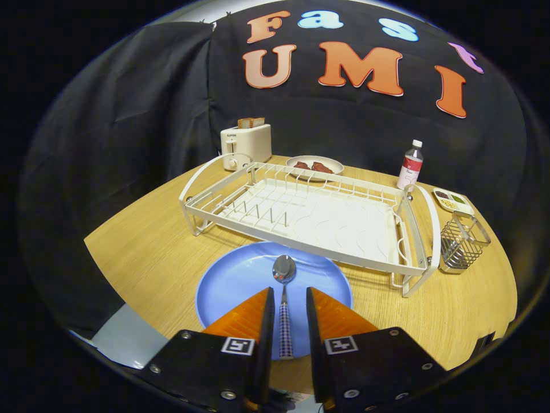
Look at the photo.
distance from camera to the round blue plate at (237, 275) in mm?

The round blue plate at (237, 275) sits about 243 millimetres away.

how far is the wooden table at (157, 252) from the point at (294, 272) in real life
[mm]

Roughly 247 millimetres in a straight line.

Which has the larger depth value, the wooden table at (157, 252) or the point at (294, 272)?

The wooden table at (157, 252) is deeper.

